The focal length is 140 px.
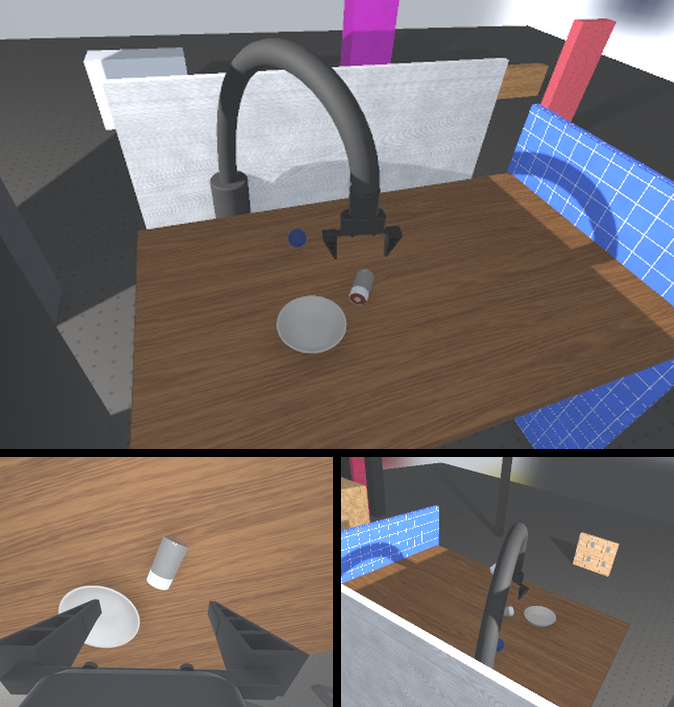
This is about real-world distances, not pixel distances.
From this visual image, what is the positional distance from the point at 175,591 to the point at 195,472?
15.1cm

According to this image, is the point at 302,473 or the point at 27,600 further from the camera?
the point at 27,600

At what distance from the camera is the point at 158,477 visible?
6.04 inches

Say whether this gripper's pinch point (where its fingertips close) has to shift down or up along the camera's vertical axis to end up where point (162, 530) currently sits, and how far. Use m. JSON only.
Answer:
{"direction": "up", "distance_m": 0.084}

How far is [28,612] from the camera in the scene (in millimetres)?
224

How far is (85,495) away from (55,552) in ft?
0.281

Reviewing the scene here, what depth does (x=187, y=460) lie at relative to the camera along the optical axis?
148 mm

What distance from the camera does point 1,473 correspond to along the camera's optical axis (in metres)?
0.148

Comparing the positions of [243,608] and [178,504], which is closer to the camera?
[178,504]

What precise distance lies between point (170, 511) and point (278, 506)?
13.4 centimetres

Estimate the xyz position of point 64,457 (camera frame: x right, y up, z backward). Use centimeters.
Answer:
(-10.6, 12.9, -14.4)

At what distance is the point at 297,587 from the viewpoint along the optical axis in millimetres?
220

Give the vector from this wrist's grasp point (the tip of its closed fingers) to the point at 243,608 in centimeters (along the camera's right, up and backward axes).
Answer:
(14.0, -2.5, -13.1)

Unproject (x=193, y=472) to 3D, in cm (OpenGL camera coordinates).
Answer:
(3.0, 12.1, -15.2)

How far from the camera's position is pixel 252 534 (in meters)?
0.183

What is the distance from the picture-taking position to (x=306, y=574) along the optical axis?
0.211 meters

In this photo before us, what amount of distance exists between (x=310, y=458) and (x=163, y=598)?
0.239 m

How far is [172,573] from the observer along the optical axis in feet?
0.560

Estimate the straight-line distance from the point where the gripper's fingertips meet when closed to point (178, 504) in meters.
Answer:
0.129

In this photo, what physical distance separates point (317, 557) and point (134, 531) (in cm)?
26.1

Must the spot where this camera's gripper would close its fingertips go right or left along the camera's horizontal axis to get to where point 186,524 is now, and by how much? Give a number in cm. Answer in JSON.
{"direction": "right", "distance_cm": 3.4}

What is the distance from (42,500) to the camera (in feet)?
0.522

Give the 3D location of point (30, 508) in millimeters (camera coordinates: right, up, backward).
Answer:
(-159, 86, -162)

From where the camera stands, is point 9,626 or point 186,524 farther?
point 9,626

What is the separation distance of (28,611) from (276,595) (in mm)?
402
